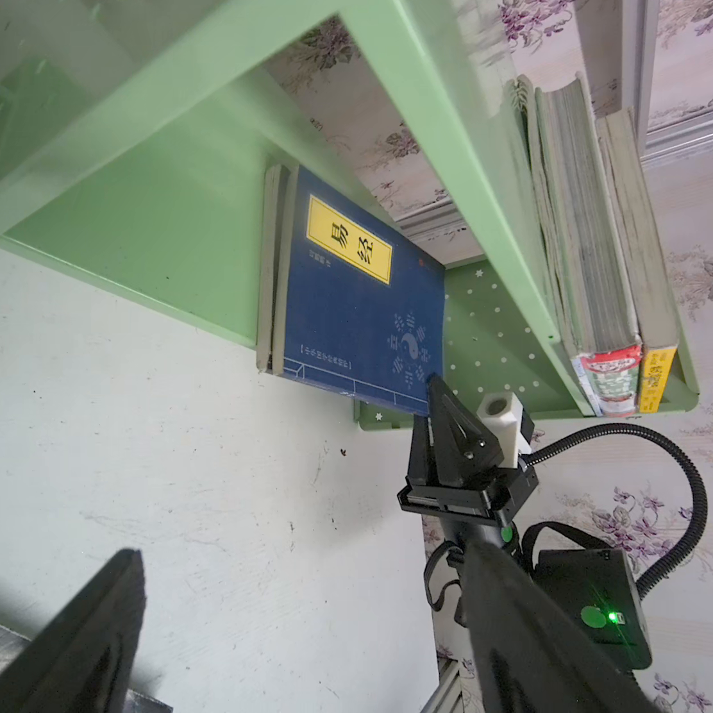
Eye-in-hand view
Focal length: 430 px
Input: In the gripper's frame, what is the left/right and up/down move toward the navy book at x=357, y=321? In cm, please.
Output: right by 3.4 cm, down by 5.1 cm
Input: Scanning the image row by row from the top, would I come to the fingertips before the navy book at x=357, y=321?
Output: no
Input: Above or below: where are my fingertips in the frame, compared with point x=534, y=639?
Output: above
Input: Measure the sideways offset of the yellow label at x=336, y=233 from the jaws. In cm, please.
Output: right by 1.9 cm
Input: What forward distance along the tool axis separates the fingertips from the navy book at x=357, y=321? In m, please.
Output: approx. 0.215 m
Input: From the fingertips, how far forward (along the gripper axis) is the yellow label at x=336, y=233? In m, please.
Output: approx. 0.234 m
